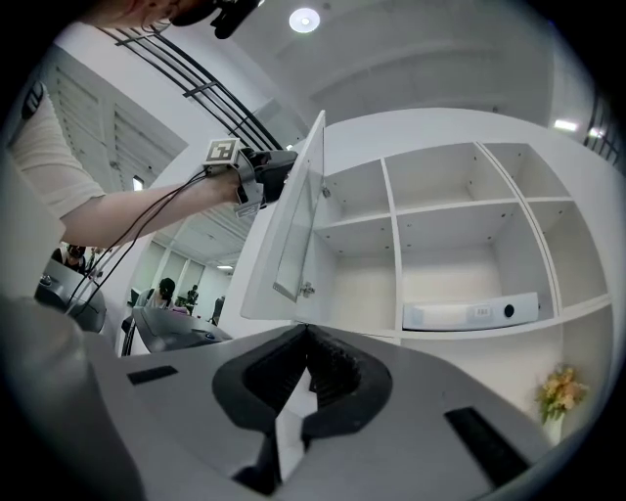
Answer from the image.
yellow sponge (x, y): not in the image
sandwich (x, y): sandwich not visible
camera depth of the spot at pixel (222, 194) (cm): 25.2
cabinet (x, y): (391, 211)
